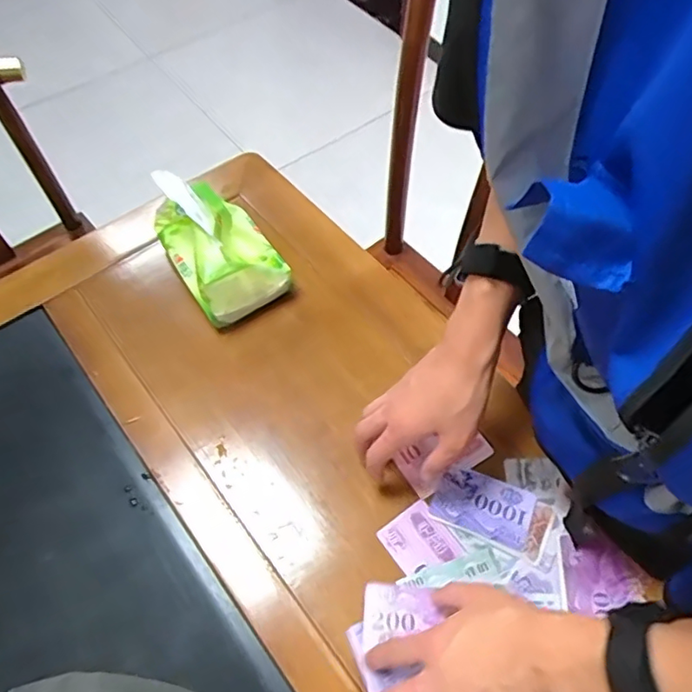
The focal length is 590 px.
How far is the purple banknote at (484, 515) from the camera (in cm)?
52.7
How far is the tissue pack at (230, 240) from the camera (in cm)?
64.2
